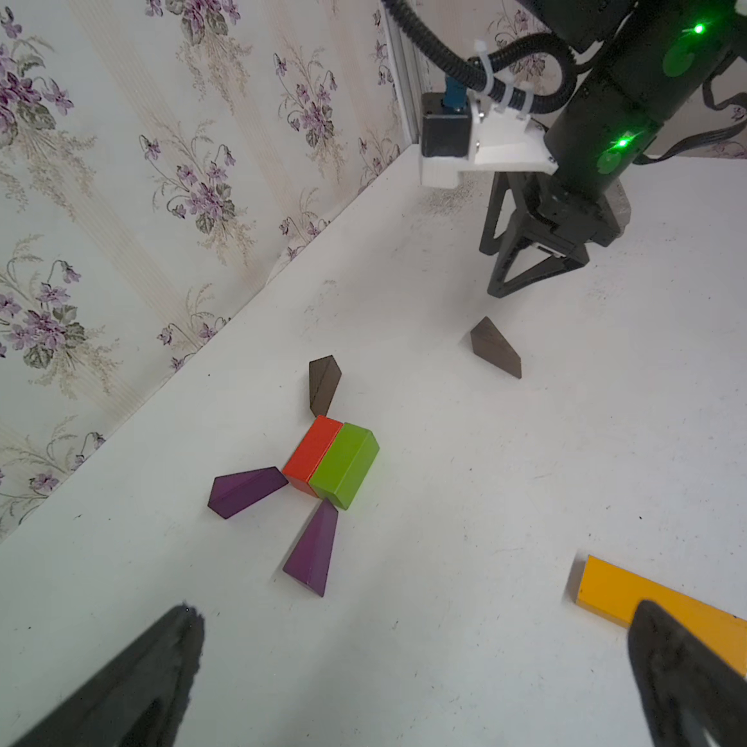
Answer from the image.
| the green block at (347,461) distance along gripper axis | 233 mm. |
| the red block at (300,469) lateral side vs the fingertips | Left. |
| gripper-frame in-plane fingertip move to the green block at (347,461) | Left 56 mm, down 134 mm. |
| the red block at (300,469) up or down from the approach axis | Down. |
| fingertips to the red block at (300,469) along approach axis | 233 mm. |
